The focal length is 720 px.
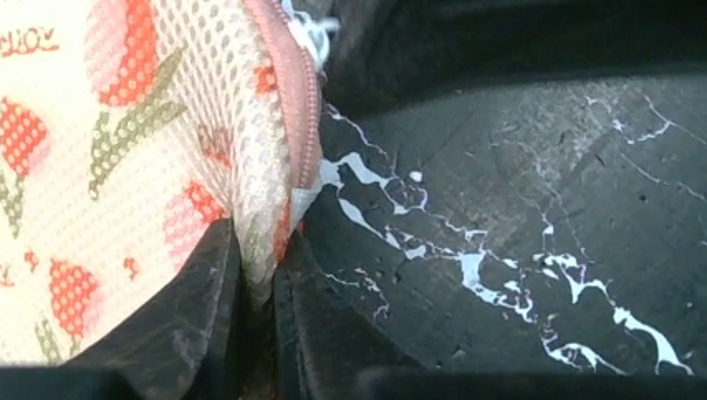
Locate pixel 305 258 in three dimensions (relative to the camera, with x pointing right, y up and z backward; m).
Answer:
(-0.008, -0.010, -0.120)

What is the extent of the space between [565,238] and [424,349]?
0.066m

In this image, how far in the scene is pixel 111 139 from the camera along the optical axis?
0.506 feet

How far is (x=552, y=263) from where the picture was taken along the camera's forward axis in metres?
0.272

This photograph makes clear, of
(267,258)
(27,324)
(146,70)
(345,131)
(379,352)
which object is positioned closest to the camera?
(379,352)

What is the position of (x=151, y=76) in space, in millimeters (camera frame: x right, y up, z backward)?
(-42, 26, -146)

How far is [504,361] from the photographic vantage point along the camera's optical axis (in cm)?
27.7

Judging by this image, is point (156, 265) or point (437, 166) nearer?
point (156, 265)

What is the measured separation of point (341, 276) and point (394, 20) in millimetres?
165

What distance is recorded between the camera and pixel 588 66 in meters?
0.123

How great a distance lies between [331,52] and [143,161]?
0.163 feet

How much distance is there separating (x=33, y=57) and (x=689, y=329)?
241 mm

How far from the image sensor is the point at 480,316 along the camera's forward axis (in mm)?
275

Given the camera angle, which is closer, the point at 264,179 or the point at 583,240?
the point at 264,179

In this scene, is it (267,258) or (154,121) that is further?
(154,121)

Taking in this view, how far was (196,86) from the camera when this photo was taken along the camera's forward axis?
139 mm

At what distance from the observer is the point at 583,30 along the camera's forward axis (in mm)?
120

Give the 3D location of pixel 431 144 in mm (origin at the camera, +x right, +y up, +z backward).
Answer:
(28, 21, -266)

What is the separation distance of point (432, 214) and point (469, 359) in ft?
0.185

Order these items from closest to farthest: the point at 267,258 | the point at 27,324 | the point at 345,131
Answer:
1. the point at 267,258
2. the point at 27,324
3. the point at 345,131

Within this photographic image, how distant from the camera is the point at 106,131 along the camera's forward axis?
0.506 feet

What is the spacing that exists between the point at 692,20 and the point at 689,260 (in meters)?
0.181

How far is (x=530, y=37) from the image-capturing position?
123mm
